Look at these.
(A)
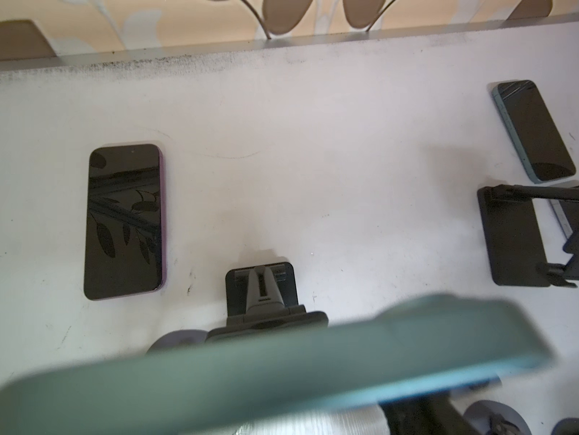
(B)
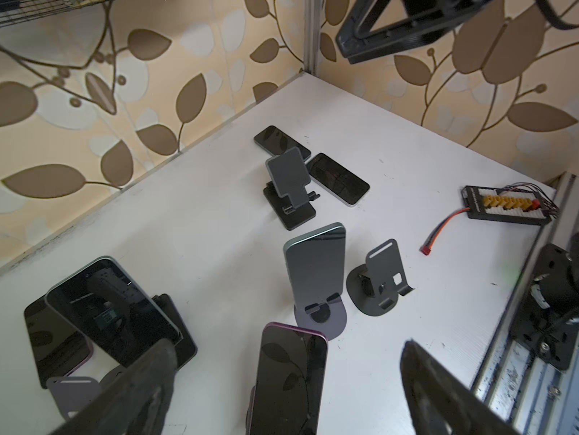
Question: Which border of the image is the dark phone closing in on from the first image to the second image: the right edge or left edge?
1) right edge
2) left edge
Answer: 1) right edge

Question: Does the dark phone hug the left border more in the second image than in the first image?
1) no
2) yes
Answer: 1) no

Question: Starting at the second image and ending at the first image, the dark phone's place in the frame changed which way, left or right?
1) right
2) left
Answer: 2) left

